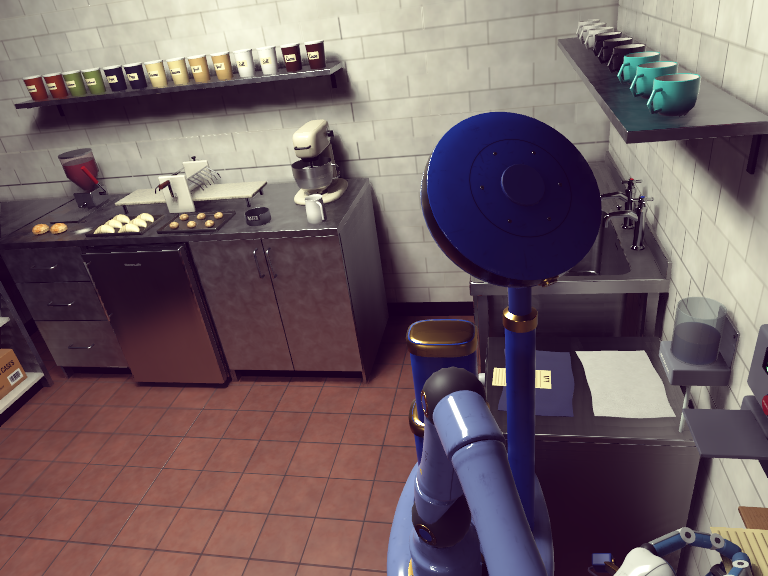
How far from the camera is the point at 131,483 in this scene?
248.6 centimetres

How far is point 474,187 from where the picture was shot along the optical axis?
31.78 inches

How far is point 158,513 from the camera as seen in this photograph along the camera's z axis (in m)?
2.32

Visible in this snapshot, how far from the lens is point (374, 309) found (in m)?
3.09

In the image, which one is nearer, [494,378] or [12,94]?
[494,378]

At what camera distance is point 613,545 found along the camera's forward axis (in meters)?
1.62

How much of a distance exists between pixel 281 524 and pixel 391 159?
184.5cm

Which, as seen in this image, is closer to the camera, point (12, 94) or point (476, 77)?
point (476, 77)

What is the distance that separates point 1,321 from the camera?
2978 mm

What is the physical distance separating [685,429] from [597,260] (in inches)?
41.48

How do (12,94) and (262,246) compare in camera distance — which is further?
(12,94)

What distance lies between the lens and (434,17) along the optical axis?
101.36 inches

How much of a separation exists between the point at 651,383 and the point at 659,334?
348mm

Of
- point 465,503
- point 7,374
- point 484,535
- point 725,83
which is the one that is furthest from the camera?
point 7,374

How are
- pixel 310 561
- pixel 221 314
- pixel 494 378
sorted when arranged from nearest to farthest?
1. pixel 494 378
2. pixel 310 561
3. pixel 221 314

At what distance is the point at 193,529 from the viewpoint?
7.294 ft

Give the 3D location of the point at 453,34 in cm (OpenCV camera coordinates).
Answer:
(32.6, -118.9, 259.6)

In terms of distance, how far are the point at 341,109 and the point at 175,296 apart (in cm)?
127.0

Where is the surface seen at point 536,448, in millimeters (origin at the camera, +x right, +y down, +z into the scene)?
(411, 432, 1491)

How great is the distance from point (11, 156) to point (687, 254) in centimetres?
368.7

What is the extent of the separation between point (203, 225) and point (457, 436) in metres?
2.24

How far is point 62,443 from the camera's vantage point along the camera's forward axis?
2.79 metres

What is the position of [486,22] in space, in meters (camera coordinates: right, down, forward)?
(0.472, -1.222, 2.546)
